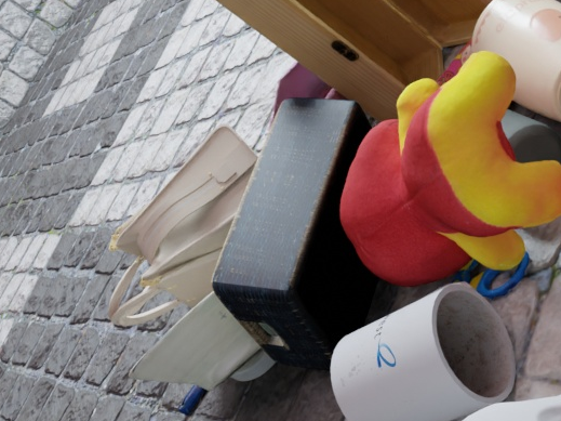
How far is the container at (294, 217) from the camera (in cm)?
82.1
